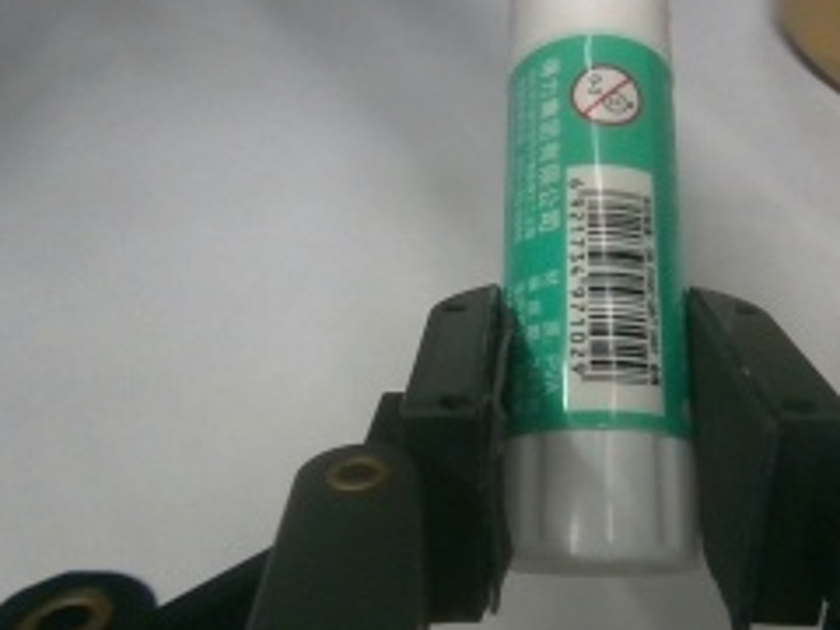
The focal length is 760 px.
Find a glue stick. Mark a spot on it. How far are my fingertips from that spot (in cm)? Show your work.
Where the fingertips would meet: at (577, 358), depth ≈ 11.2 cm
Glue stick: at (596, 456), depth ≈ 7.5 cm
Forward = object depth - fingertip depth = 7.5 - 11.2 = -3.7 cm
Right of the fingertips ≈ -0.1 cm
Down from the fingertips ≈ 0.7 cm
Distance = √(forward² + right² + down²) = √((-3.7)² + (-0.1)² + 0.7²) = 3.8 cm
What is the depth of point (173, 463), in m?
0.159
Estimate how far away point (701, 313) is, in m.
0.085
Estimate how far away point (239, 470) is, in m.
0.158
